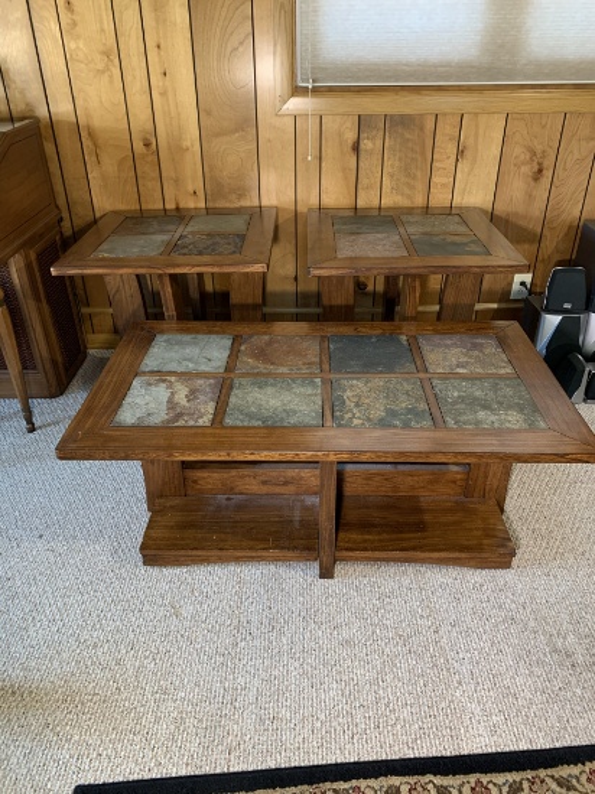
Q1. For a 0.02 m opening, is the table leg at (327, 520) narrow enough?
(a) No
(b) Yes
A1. a

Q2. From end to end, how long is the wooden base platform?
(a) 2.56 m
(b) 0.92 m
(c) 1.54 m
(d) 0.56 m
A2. b

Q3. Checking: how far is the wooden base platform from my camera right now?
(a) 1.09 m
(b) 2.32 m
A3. b

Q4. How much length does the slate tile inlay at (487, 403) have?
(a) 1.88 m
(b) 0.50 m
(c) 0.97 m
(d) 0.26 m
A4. d

